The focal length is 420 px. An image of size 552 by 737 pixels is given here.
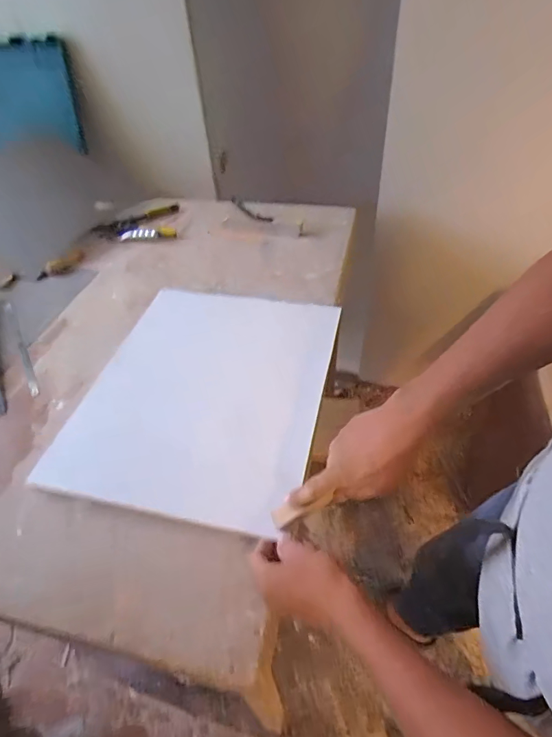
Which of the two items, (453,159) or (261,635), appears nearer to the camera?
(261,635)

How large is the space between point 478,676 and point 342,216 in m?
1.191

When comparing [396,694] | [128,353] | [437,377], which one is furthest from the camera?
[128,353]

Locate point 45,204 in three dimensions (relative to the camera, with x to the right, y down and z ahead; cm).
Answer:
(-70.4, -50.1, 129.3)

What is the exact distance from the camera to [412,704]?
302mm

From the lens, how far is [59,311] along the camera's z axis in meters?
0.901

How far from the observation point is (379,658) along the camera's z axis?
13.23 inches

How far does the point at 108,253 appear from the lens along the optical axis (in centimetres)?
101.5

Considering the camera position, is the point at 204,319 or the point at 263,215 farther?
the point at 263,215

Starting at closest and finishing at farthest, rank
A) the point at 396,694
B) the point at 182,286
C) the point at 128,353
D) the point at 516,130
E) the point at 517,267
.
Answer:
the point at 396,694
the point at 128,353
the point at 182,286
the point at 516,130
the point at 517,267

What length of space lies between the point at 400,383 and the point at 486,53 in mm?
1007

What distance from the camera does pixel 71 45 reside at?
3.592 ft

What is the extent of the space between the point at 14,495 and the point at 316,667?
3.051ft

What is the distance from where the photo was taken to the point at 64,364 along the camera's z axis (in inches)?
31.40

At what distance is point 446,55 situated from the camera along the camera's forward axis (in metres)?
0.854

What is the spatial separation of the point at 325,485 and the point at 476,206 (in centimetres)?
104.7

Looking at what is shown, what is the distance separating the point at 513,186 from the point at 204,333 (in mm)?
954

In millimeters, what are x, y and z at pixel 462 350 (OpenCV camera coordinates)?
(181, -18, 410)

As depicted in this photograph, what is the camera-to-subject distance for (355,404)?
128.6cm

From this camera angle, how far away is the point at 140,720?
40.39 inches

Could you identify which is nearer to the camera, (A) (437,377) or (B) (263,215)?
(A) (437,377)

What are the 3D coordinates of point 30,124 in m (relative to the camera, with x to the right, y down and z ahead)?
(-0.805, -0.800, 1.386)

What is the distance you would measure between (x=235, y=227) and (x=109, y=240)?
0.314 metres
